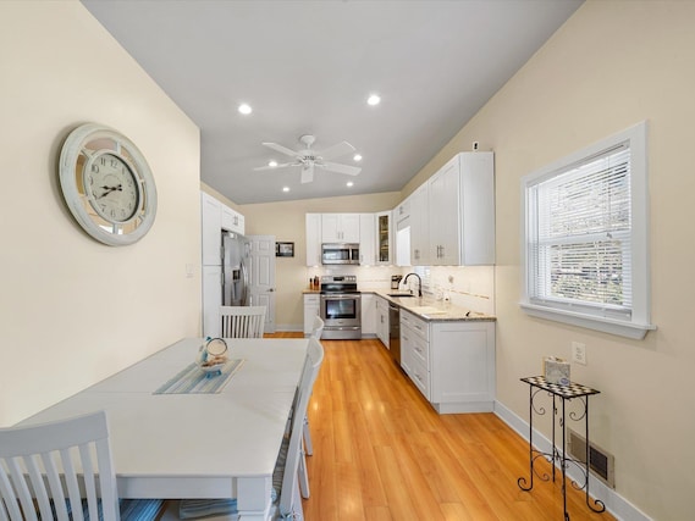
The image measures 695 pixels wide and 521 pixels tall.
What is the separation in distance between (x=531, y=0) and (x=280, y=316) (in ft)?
18.7

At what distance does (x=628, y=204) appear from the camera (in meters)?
1.65

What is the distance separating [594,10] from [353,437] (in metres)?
3.24

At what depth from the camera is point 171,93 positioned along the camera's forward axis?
2.34 m

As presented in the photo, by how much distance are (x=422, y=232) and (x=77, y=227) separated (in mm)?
3409

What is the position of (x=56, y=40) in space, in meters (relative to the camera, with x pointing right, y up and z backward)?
(-1.39, 1.05, -1.35)

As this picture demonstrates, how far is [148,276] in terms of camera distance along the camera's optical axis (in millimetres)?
2053

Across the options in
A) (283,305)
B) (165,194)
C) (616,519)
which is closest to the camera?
(616,519)

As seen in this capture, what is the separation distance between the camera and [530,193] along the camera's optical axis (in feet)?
7.74

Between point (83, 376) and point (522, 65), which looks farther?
point (522, 65)

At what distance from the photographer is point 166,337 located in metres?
2.27

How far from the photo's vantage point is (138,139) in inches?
77.4

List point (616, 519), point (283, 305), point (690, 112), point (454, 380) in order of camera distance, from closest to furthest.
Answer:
point (690, 112), point (616, 519), point (454, 380), point (283, 305)

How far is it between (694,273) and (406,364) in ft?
8.80

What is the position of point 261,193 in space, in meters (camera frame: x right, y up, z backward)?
(-1.63, 1.26, -5.51)

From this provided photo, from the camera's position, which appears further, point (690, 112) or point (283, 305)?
point (283, 305)

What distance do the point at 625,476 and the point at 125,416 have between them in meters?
2.46

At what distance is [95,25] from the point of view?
159 cm

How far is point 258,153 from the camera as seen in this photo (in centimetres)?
360

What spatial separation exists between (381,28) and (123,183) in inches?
72.8

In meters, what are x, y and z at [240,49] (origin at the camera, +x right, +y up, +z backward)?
(-0.71, 1.38, -1.91)

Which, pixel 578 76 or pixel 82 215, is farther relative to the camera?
pixel 578 76

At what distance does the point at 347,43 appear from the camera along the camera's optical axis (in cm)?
193
